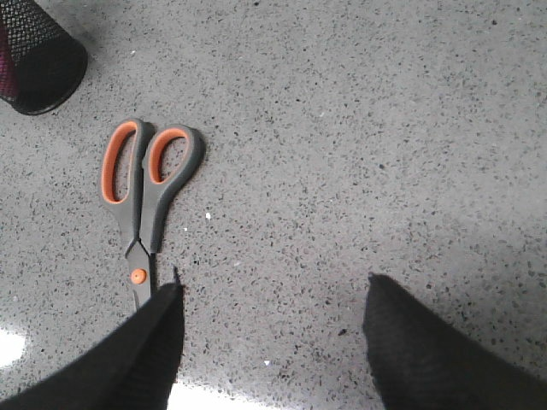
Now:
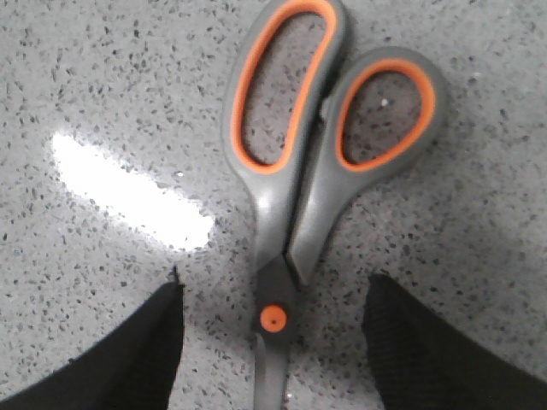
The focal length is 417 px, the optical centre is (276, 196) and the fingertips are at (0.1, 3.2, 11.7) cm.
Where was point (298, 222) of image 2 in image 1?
[140, 220]
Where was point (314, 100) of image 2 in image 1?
[136, 161]
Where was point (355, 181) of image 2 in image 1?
[162, 188]
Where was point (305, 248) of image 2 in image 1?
[145, 231]
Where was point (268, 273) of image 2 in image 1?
[131, 253]
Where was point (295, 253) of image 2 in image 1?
[142, 236]
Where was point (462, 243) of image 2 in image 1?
[235, 200]
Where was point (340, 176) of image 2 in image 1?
[154, 188]
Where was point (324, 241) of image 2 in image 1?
[156, 224]
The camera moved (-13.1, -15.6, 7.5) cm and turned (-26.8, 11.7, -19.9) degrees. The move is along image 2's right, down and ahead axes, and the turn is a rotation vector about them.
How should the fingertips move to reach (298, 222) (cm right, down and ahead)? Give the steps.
Match in image 1: (140, 220)
Lens distortion: small
Without the rotation = (140, 220) rotated by (26.8, -11.7, 19.9) degrees = (52, -70)
Disparity in y = -70 - 222 = -292 px
Pixels from centre = -70 - 196 = -266 px
Depth = (focal length * move down - pixels from centre * move ahead) / disparity = (417 * (-15.6) - (-266) * 7.5) / (-292) = (-6505.2 - (-1995)) / (-292) = -4510.2 / (-292) = 15.4 cm
Right of the camera = (x - centre x) * depth / focal length = (298 - 276) * 15.4 / 417 = 0.8 cm
Down from the camera = (y - centre y) * depth / focal length = (222 - 196) * 15.4 / 417 = 1.0 cm
From the fingertips = (right, down, depth) - fingertips = (0.8, 1.0, 15.4) - (0.1, 3.2, 11.7) = (0.7, -2.2, 3.7) cm
Between the fingers? no
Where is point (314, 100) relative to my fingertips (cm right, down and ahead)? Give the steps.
Match in image 1: (136, 161)
Lens distortion: small
Without the rotation = (136, 161) rotated by (26.8, -11.7, 19.9) degrees = (58, -158)
Disparity in y = -158 - 100 = -258 px
Pixels from centre = -158 - 196 = -354 px
Depth = (focal length * move down - pixels from centre * move ahead) / disparity = (417 * (-15.6) - (-354) * 7.5) / (-258) = (-6505.2 - (-2655)) / (-258) = -3850.2 / (-258) = 14.9 cm
Right of the camera = (x - centre x) * depth / focal length = (314 - 276) * 14.9 / 417 = 1.4 cm
Down from the camera = (y - centre y) * depth / focal length = (100 - 196) * 14.9 / 417 = -3.4 cm
From the fingertips = (right, down, depth) - fingertips = (1.4, -3.4, 14.9) - (0.1, 3.2, 11.7) = (1.3, -6.6, 3.2) cm
Between the fingers? no
